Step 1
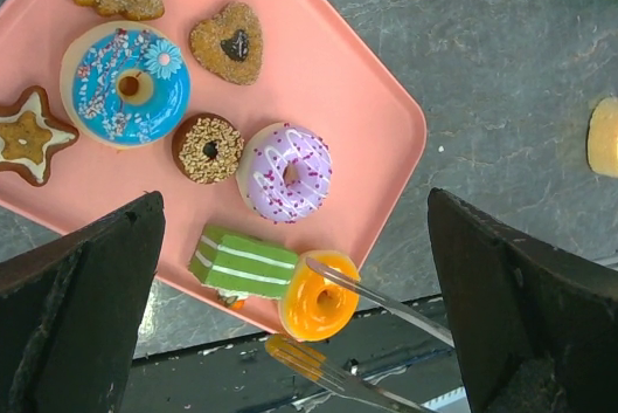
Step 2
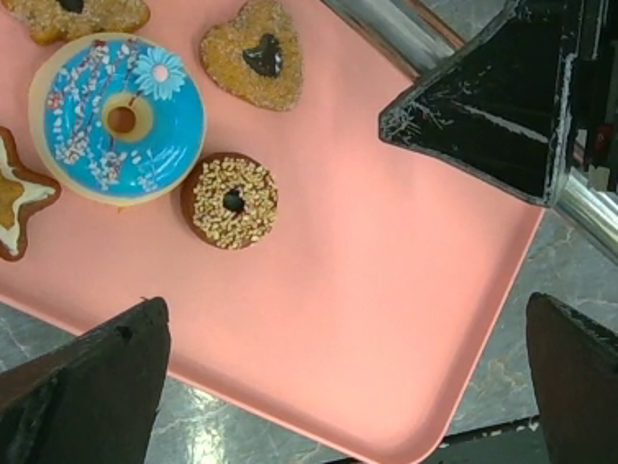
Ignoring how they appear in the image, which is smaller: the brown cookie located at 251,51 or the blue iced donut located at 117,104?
The brown cookie.

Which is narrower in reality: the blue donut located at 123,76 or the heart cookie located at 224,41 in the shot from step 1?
The heart cookie.

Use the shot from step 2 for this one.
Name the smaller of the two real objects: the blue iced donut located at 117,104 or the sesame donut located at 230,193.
The sesame donut.

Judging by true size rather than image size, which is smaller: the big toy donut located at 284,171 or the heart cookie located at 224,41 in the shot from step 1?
The heart cookie.

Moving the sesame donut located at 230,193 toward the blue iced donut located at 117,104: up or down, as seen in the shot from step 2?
Up.

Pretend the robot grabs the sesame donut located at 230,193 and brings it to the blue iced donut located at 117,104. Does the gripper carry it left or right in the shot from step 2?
Left.

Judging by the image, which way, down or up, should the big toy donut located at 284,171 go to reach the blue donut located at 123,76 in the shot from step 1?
Up.

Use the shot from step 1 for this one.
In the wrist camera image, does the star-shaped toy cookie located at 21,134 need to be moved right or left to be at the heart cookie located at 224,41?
Right.

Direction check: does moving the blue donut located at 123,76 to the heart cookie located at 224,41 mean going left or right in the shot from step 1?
Right.

